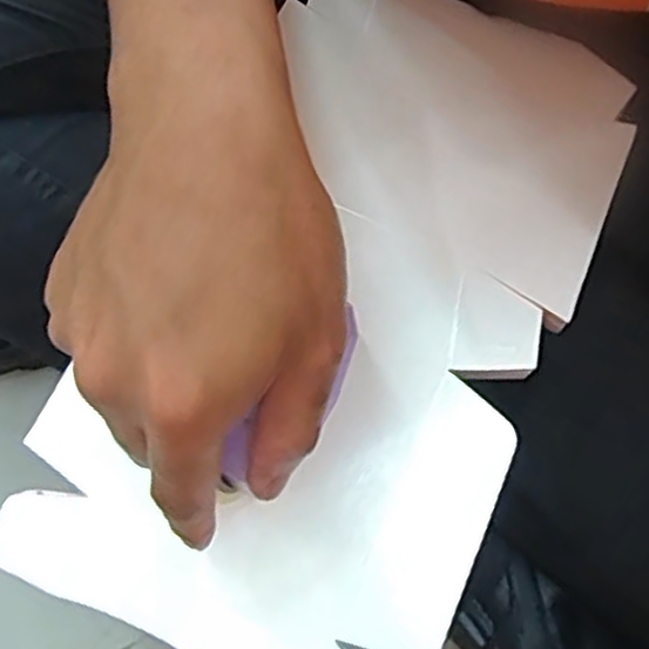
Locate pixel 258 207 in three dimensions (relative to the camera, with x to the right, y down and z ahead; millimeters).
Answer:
(-18, -33, 210)

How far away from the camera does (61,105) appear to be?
1.100ft

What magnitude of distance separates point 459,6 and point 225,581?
29.0 centimetres

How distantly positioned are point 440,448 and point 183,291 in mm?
156

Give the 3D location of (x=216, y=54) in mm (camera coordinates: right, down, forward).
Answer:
(-31, -77, 210)

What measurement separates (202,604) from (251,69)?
20.3 cm

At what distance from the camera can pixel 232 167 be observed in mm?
207

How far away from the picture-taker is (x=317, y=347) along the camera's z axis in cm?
22.2

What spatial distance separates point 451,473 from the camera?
324 mm

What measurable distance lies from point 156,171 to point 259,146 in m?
0.030

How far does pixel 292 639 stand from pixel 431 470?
0.081 m

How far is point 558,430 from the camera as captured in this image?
0.413m

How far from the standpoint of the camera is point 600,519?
1.302 ft

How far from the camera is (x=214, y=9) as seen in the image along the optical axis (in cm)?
21.3

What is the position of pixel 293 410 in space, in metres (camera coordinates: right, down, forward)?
(-0.009, 0.023, 0.232)

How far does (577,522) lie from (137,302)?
0.906 ft

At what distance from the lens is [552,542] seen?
1.339ft

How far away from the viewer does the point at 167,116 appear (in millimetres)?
211
